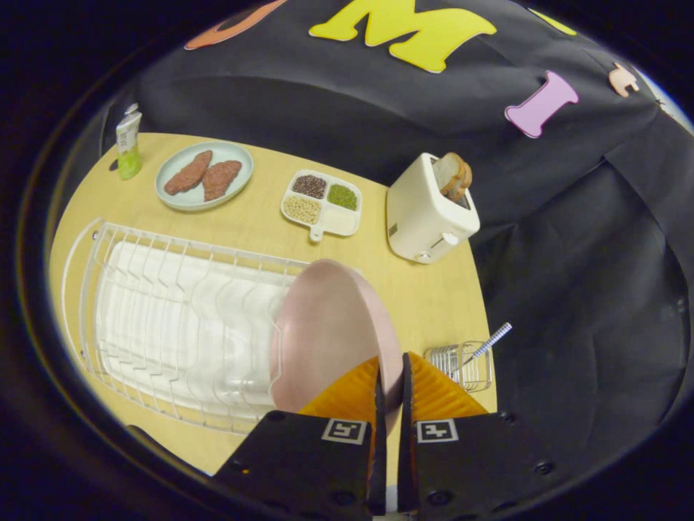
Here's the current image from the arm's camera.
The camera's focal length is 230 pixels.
Q1. How far from the camera would you say the pink plate located at 328,336 is?
A1. I'd say 22.1 cm.

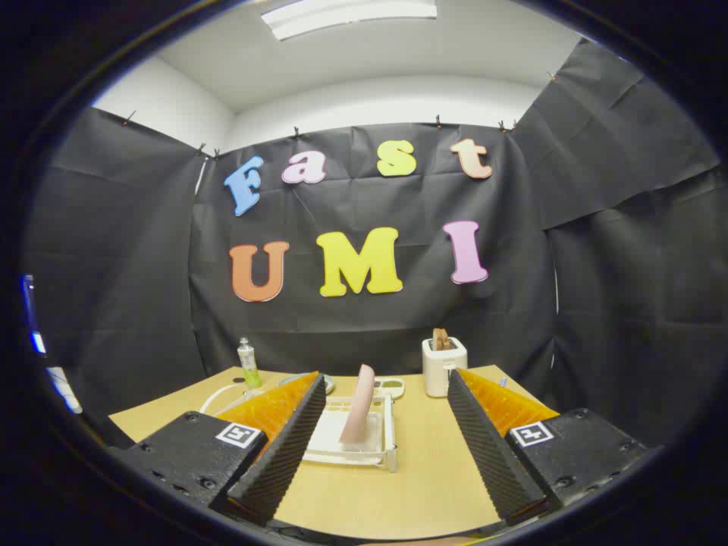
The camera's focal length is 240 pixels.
Q2. How far from the camera would you say the white toaster located at 444,365 is?
A2. I'd say 59.9 cm.

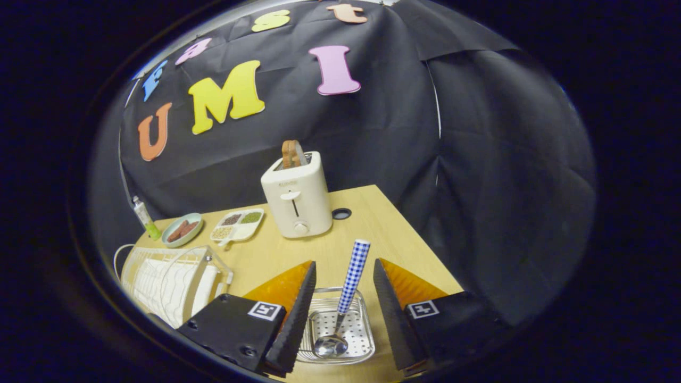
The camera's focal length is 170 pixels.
Q3. How far from the camera would you say the white toaster located at 297,199 is?
A3. I'd say 31.0 cm.

